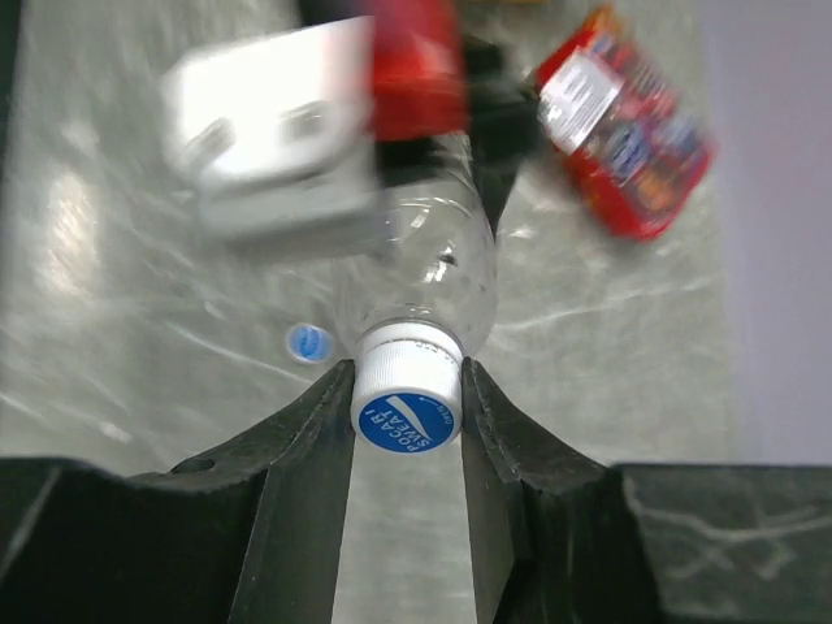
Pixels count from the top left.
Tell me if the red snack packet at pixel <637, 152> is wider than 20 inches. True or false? False
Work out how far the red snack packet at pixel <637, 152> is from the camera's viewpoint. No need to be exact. It's 51 centimeters away.
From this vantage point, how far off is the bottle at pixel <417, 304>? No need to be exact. Somewhere near 15 centimeters.
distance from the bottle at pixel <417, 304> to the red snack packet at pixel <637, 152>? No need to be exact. Around 45 centimeters, point to point.
